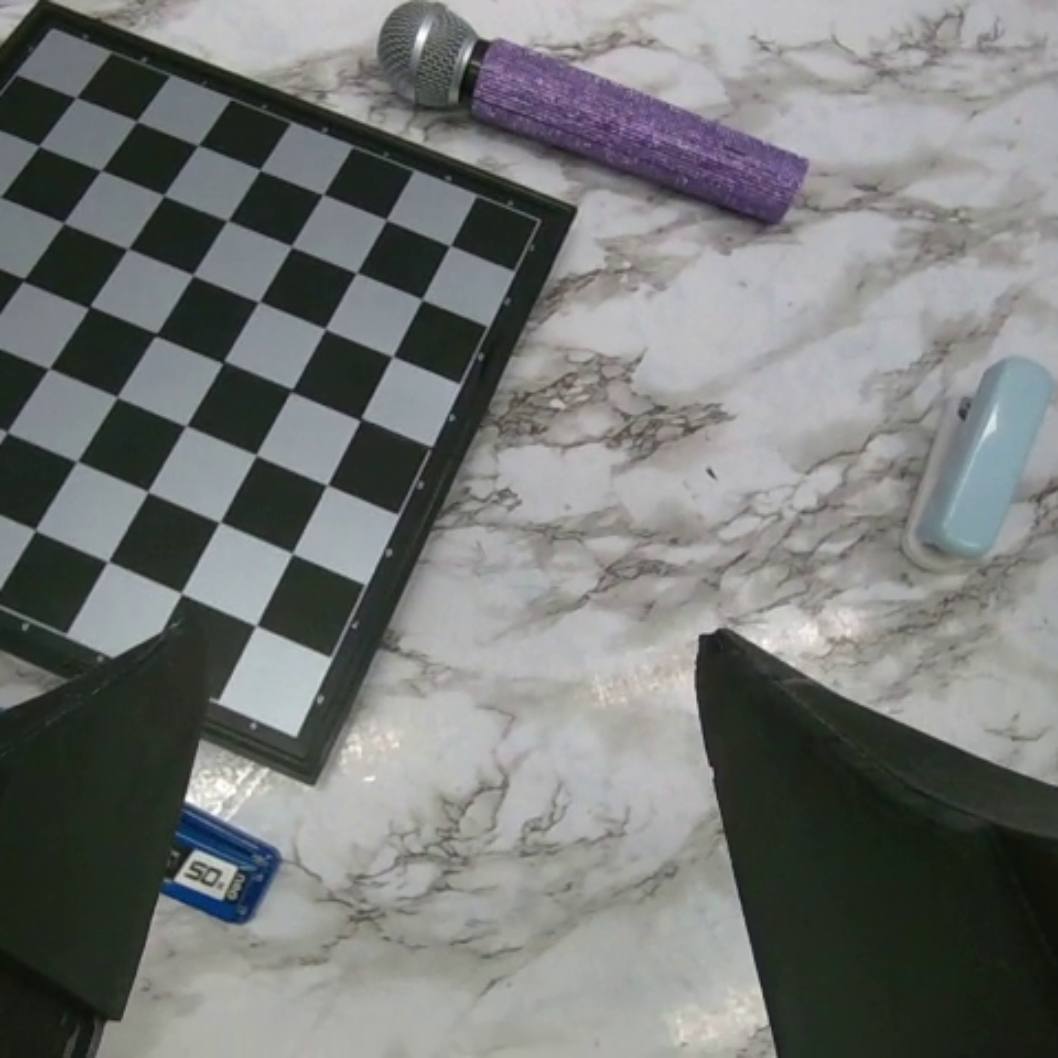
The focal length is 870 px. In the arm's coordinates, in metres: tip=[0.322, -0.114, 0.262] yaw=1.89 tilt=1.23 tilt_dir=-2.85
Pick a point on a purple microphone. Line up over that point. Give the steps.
Purple microphone: pixel (433, 56)
Spot straight below the gripper: (427, 778)
Offset right in the image ≈ -0.005 m
Offset up in the image ≈ 0.362 m
Image right, in the arm's axes = (cos(yaw), sin(yaw)) = (cos(1.89), sin(1.89)) = (-0.314, 0.949)
Image up, in the arm's axes = (-sin(yaw), cos(yaw)) = (-0.949, -0.314)
Move = offset right × image right + offset up × image up = -0.005 × (-0.314, 0.949) + 0.362 × (-0.949, -0.314) = (-0.342, -0.118) m
Target = tip + move = (0.322, -0.114) + (-0.342, -0.118) = (-0.020, -0.232) m
Distance to move = √((-0.342)² + (-0.118)²) = 0.362 m
Lined up to begin with (within 0.02 m)? 0.362 ≥ 0.02, so no
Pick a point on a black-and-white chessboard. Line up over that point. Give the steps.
Black-and-white chessboard: pixel (150, 358)
Spot straight below the gripper: (427, 778)
Offset right in the image ≈ -0.135 m
Offset up in the image ≈ 0.189 m
Image right, in the arm's axes = (cos(yaw), sin(yaw)) = (cos(1.89), sin(1.89)) = (-0.314, 0.949)
Image up, in the arm's axes = (-sin(yaw), cos(yaw)) = (-0.949, -0.314)
Move = offset right × image right + offset up × image up = -0.135 × (-0.314, 0.949) + 0.189 × (-0.949, -0.314) = (-0.137, -0.187) m
Target = tip + move = (0.322, -0.114) + (-0.137, -0.187) = (0.185, -0.301) m
Distance to move = √((-0.137)² + (-0.187)²) = 0.232 m
Lined up to begin with (within 0.02 m)? 0.232 ≥ 0.02, so no
